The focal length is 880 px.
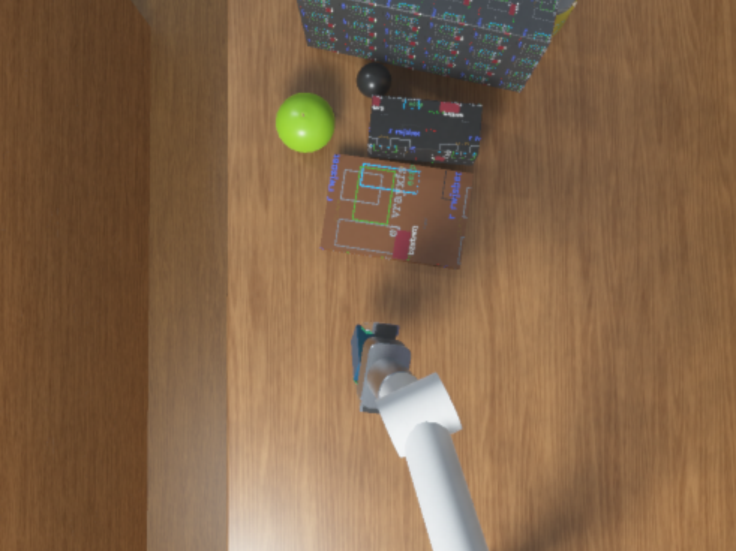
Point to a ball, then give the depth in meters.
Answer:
(373, 80), 1.112 meters

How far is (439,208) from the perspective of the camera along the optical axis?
1.127 metres

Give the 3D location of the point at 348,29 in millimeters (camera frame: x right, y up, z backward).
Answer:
(-23, 298, -1059)

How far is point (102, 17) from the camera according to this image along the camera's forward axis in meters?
1.548

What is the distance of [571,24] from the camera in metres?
1.161

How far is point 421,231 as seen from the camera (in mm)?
1125

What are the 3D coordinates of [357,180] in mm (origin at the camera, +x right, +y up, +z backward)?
(-13, 122, -1130)

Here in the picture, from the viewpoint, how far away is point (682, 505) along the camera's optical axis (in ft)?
3.671

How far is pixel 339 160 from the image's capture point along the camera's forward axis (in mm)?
1132

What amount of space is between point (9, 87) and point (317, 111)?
1.347 feet

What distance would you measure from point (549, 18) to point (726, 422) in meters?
0.562

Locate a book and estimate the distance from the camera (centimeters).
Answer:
[396,211], 112.7 centimeters

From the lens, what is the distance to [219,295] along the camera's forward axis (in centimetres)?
184.4

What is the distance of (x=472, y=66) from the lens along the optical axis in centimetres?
109.3
